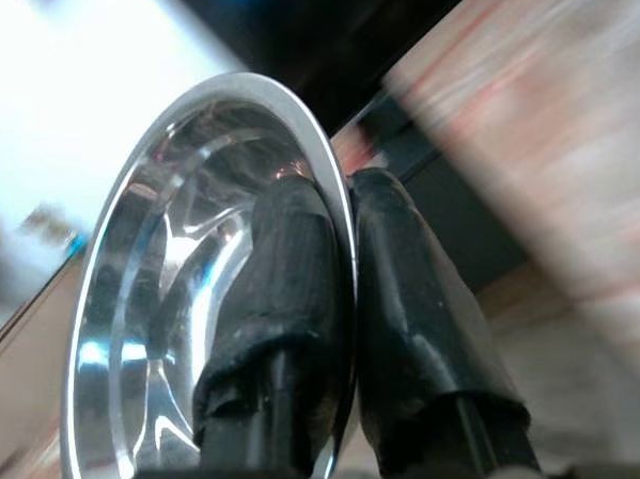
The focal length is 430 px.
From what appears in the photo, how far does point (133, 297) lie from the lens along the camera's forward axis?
0.181m

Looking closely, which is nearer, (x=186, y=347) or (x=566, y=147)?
(x=186, y=347)

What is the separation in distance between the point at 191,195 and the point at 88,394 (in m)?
0.086

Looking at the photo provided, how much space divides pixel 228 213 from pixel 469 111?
26.3 cm

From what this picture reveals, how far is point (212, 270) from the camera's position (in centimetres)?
17.3

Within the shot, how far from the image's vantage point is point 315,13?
2.727 ft

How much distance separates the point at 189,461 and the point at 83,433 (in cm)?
4.1

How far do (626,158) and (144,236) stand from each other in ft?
0.704

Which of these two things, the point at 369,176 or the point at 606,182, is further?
the point at 606,182

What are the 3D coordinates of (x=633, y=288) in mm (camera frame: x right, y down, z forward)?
(125, 20, 172)

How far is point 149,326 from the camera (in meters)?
0.179

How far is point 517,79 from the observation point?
0.330 m

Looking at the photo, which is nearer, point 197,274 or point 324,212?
point 324,212

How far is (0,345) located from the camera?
3.184 ft

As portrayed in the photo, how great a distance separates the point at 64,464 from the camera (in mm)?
148

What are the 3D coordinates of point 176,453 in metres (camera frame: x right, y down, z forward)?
(-0.052, 0.078, 0.156)

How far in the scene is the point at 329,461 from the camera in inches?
2.91

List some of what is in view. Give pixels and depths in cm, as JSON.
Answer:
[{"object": "bowl", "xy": [193, 299], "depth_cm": 17.5}]
